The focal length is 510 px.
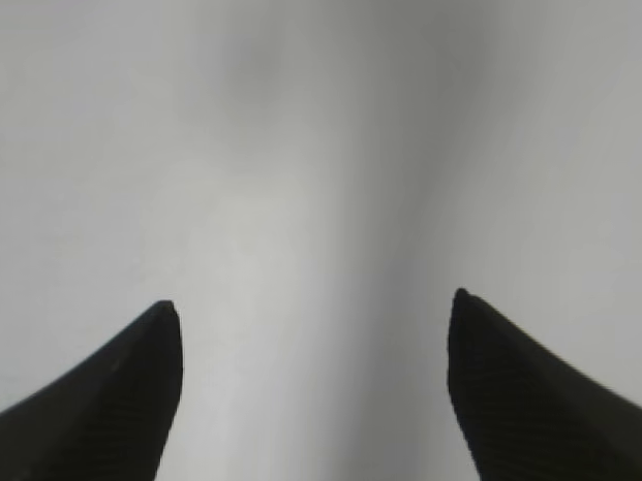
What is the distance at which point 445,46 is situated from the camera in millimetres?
222

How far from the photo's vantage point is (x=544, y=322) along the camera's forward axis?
0.852ft

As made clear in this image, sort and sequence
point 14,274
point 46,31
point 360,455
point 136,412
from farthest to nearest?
point 360,455, point 14,274, point 46,31, point 136,412

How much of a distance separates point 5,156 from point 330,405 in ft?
0.64

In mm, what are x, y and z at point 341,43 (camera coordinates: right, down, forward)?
(9, -86, 219)

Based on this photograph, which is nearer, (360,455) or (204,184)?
(204,184)

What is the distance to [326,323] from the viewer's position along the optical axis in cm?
25.4

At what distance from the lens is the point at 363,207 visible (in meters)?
0.24

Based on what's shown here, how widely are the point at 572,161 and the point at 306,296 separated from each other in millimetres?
141

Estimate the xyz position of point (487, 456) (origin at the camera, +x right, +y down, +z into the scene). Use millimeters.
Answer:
(32, 42, 101)

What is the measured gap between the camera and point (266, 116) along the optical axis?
0.23 m

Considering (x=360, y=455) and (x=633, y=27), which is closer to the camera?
(x=633, y=27)

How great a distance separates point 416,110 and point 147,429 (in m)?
0.18

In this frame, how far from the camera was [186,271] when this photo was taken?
24.4cm

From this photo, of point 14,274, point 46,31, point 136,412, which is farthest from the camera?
point 14,274

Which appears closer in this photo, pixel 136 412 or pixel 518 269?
pixel 136 412

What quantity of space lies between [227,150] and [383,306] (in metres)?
0.11

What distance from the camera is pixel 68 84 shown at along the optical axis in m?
0.22

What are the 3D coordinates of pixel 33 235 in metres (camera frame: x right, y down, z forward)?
(-0.133, -0.002, 0.236)

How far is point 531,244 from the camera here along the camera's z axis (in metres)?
0.25

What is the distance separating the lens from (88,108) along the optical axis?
0.728 feet

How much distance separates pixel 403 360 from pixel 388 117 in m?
0.12

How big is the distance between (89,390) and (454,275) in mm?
198
